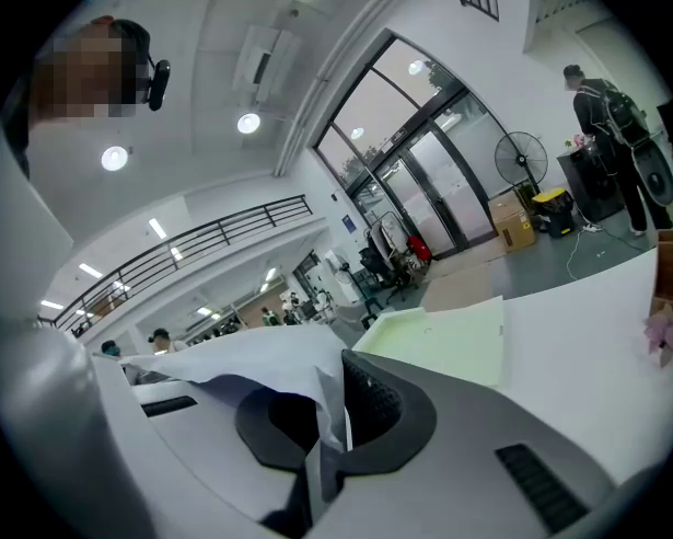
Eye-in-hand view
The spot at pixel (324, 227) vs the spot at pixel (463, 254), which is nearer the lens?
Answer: The spot at pixel (463, 254).
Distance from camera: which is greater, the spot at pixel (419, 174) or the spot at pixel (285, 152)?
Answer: The spot at pixel (285, 152).
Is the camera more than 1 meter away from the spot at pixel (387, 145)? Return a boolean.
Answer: True
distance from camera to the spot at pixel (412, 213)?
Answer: ~3.28 meters.
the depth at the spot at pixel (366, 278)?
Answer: ~4.56 meters.
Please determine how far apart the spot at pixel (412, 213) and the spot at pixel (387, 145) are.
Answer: ~1.53 meters.
